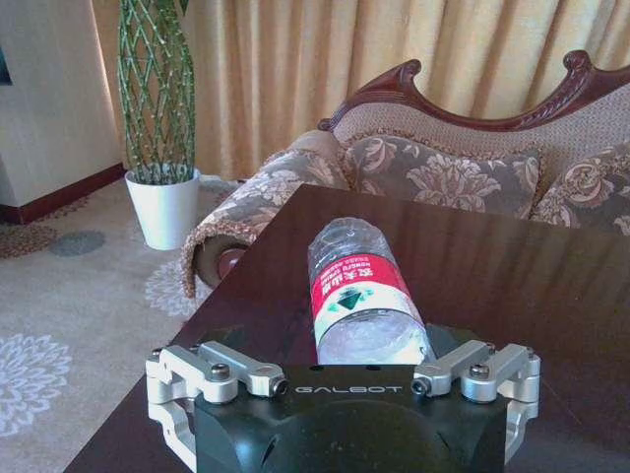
<question>The spot at pixel x=551, y=103: more than 0.64 m from the lens or not?</question>
<answer>yep</answer>
<question>how far between the bottle at pixel x=361, y=297 and the spot at pixel x=79, y=25
(in meters) Number only.</question>
<answer>2.61</answer>
<question>How far back from the lens is the bottle at pixel x=361, y=297, in meters? Number only.</question>
<answer>0.22</answer>
<question>At what distance from the camera does the spot at pixel x=106, y=183 appear, in meters? Number only.</question>
<answer>2.46</answer>
<question>Depth reading at the spot at pixel x=492, y=181, in meters? Number only.</question>
<answer>1.34</answer>
<question>What's the 3D distance the spot at pixel x=121, y=190 to the spot at pixel x=106, y=183, in meters? Number only.</question>
<answer>0.15</answer>
